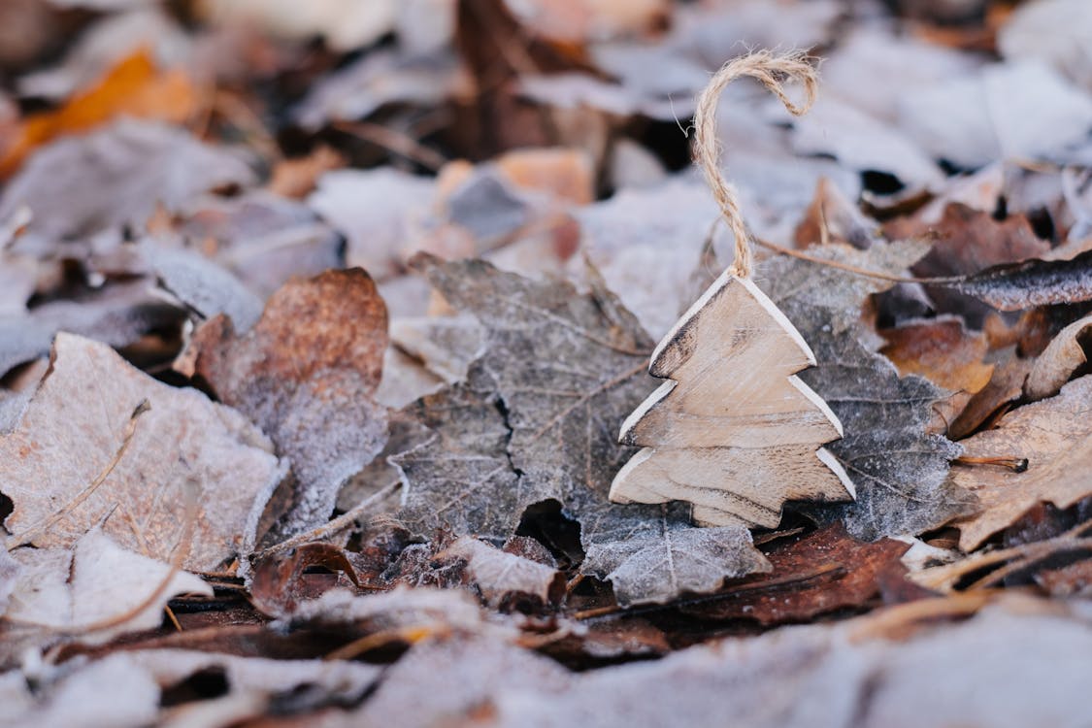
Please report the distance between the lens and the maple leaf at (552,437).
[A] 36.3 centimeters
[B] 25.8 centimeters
A
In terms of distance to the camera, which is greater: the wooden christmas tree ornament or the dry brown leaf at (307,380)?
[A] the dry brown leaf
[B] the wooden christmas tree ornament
A
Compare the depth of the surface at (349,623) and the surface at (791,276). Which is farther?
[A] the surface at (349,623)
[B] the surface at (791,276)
B
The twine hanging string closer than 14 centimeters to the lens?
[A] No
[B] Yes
A
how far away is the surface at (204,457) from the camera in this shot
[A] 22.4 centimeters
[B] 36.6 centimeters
B
